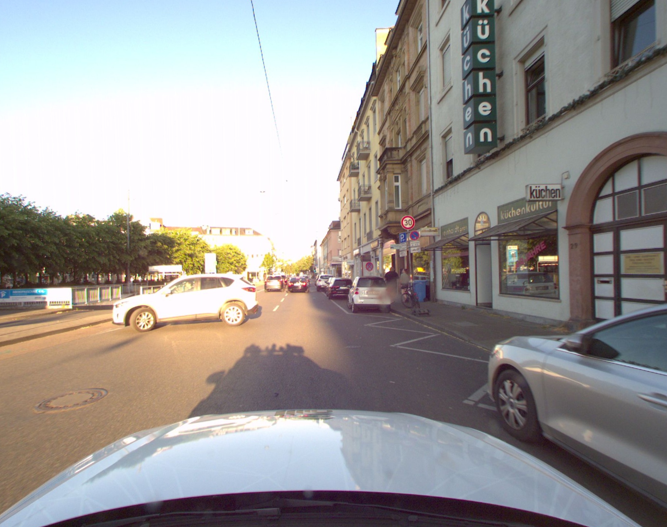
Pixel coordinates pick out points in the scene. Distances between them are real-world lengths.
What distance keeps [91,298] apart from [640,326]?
23.9 metres

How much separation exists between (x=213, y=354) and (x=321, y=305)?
1249cm

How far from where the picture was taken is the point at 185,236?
1769 inches

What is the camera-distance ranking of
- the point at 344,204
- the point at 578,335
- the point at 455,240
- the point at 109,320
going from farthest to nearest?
the point at 344,204 > the point at 455,240 > the point at 109,320 > the point at 578,335

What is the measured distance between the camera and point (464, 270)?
14.7m

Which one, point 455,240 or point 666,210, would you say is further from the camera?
point 455,240

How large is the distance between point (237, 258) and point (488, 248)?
52154mm

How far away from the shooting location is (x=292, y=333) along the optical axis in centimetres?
958

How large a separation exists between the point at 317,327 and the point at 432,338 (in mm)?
3365

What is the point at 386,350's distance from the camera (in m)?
7.46

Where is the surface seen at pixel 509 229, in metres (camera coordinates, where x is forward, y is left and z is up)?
(10.11, -4.67, 0.87)

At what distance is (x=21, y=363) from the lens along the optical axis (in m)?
6.47

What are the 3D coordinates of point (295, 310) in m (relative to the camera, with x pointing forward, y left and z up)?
(16.46, 1.87, -2.17)

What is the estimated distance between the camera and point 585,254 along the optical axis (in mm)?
8874

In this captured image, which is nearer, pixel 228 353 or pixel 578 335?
pixel 578 335

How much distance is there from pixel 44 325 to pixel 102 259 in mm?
22807

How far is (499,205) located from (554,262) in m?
3.10

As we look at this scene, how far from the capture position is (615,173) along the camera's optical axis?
8.17 metres

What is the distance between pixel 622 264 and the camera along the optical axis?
803cm

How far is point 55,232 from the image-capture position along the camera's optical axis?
26809 mm

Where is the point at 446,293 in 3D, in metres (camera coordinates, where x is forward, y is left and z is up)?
(16.47, -4.98, -1.36)

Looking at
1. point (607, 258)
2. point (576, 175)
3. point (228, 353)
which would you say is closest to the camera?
point (228, 353)

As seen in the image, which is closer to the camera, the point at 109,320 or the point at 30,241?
the point at 109,320
